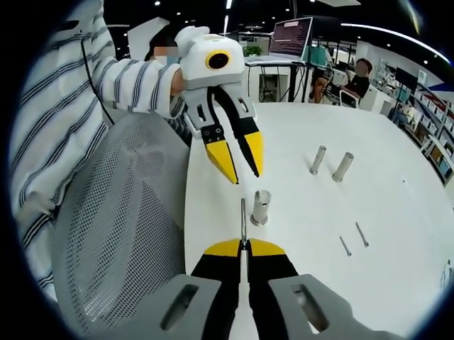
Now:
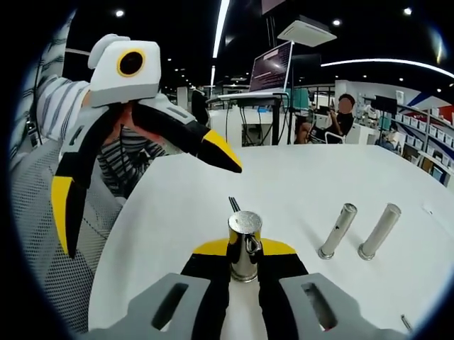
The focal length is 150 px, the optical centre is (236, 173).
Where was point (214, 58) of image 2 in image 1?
[228, 9]
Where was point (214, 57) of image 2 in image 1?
[228, 7]
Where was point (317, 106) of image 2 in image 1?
[336, 61]
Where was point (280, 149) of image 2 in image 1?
[296, 107]
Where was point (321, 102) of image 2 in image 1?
[341, 58]
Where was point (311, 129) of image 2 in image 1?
[326, 84]
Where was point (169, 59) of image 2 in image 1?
[178, 13]
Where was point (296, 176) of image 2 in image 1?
[303, 128]
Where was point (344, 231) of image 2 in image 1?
[320, 159]
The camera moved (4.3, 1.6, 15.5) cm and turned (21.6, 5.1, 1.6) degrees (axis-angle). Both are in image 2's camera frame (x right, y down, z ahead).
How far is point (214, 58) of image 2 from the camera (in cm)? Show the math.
Same point in image 1: (228, 9)
Lens distortion: too large to triangulate
Depth by eye ~ 349.7 cm
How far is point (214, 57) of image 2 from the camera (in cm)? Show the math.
Same point in image 1: (228, 7)
Lens distortion: too large to triangulate
Depth by eye ~ 339.9 cm
